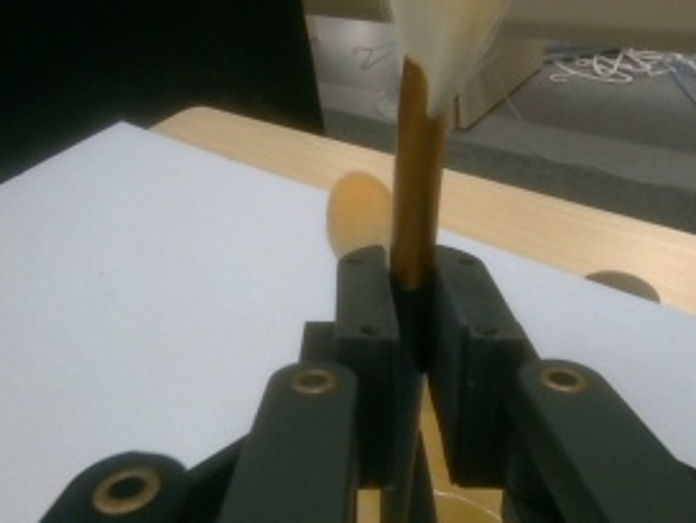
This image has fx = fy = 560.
[request] What's the z-distance of the point at column 1, row 468 from the camera (centimeters)? Round it. Answer in a sentence.
[reply] The distance from the camera to the point at column 1, row 468 is 30 centimeters.
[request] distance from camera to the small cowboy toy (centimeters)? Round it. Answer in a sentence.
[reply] I'd need a view that shows the small cowboy toy, and this one doesn't.
[request] please estimate depth for the brush
I need it in centimeters. Round it. Answer in a sentence.
[reply] By my estimate, the brush is 9 centimeters from the camera.
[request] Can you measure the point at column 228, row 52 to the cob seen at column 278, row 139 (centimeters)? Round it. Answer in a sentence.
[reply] I can't find the cob in this picture.
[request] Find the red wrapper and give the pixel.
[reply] This photo doesn't show any red wrapper.
[request] how far away is the point at column 246, row 353 from the camera in this shot
I need it in centimeters. Round it. Answer in a sentence.
[reply] From where the picture was taken, the point at column 246, row 353 is about 33 centimeters away.
